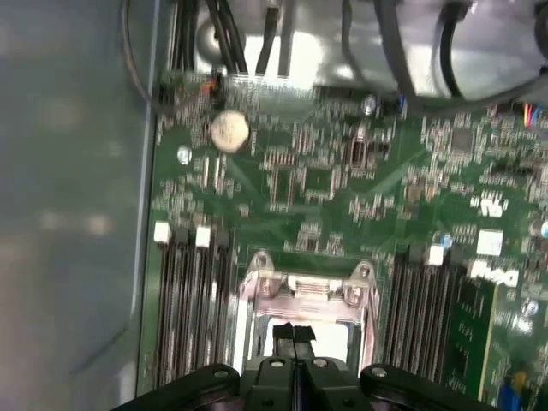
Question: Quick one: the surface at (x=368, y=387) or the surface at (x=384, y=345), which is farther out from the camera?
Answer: surface at (x=384, y=345)

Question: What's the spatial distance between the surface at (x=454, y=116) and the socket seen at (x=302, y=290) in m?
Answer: 0.124

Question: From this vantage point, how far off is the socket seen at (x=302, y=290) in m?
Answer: 0.180

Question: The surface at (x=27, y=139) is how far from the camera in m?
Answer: 0.091

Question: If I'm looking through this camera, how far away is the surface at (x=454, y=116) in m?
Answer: 0.180

